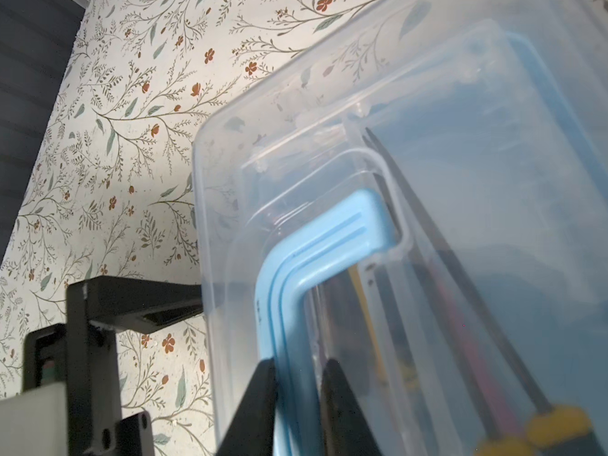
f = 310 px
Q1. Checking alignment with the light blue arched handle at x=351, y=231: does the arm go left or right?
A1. right

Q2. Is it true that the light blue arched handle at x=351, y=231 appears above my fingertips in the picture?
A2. yes

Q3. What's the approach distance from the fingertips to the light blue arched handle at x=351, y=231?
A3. 0.018 m

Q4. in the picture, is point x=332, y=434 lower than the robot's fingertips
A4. yes

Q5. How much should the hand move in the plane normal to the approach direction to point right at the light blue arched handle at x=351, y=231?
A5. right: 0.016 m, up: 0.039 m

